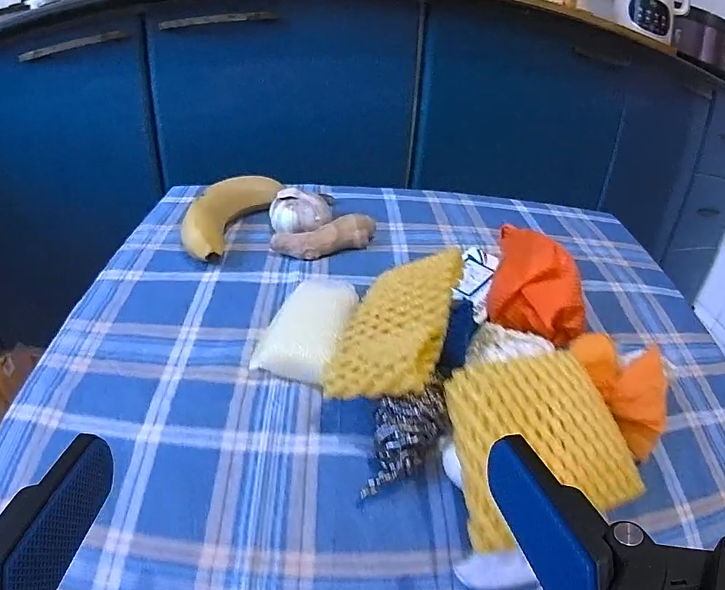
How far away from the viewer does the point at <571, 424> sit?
That's 0.167 metres.

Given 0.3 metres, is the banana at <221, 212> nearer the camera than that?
Nope.

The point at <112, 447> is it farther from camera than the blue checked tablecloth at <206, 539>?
Yep.

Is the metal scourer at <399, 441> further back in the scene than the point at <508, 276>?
Nope.

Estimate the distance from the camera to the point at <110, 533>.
About 0.165 metres.

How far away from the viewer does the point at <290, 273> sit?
Estimated at 0.350 metres.

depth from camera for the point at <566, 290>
0.267 metres from the camera.

